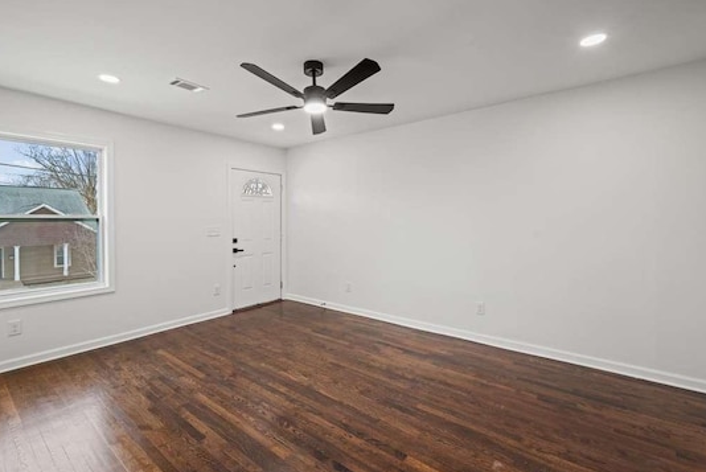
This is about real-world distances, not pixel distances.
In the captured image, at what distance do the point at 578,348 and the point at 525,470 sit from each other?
183cm

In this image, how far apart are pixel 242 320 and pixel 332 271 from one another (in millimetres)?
1478

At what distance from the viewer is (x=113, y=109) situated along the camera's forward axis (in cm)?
368

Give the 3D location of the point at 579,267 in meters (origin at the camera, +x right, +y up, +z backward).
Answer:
(2.17, -0.30, -3.30)

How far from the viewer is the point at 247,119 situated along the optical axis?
408 cm

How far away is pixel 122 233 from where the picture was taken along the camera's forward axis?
12.8 feet

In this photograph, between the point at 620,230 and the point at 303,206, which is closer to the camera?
the point at 620,230

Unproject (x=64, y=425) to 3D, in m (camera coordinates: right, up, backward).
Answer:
(-1.98, -1.29, -2.34)

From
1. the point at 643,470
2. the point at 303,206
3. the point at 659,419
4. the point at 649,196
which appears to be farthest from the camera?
the point at 303,206

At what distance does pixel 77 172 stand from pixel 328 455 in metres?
3.86

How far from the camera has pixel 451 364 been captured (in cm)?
337

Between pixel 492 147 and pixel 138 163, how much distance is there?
4122 mm

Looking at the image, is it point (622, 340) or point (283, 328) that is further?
point (283, 328)

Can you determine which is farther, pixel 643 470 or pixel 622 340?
pixel 622 340

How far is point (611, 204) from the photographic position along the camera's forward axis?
123 inches

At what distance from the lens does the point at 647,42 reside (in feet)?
7.92

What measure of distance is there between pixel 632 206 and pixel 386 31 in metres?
2.63

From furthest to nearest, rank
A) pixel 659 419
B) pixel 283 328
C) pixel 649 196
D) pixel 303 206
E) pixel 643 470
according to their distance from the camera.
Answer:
pixel 303 206 → pixel 283 328 → pixel 649 196 → pixel 659 419 → pixel 643 470

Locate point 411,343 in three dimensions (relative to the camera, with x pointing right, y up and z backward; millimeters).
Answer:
(661, -1203, -3905)

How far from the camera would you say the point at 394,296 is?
182 inches

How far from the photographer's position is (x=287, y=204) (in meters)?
5.84

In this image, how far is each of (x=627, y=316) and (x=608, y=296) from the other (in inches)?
8.2

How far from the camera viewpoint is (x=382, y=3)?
6.33 feet
